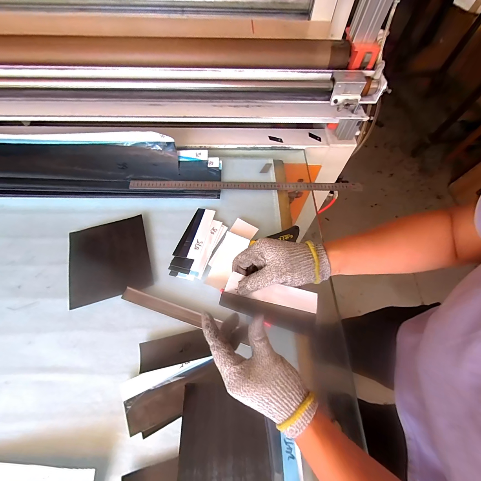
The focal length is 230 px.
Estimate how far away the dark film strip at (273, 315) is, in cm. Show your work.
Edges: (219, 301), (315, 326)
Real size ≈ 13.3 cm
Size in pixels = √((315 − 219)² + (326 − 301)²) = 99 px
Depth = focal length × real size ÷ size in pixels = 230 × 13.3 ÷ 99 = 30.9 cm
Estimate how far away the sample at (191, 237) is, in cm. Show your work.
Edges: (209, 209), (183, 257)
Real size ≈ 13.2 cm
Size in pixels = √((209 − 183)² + (257 − 209)²) = 55 px
Depth = focal length × real size ÷ size in pixels = 230 × 13.2 ÷ 55 = 55.2 cm
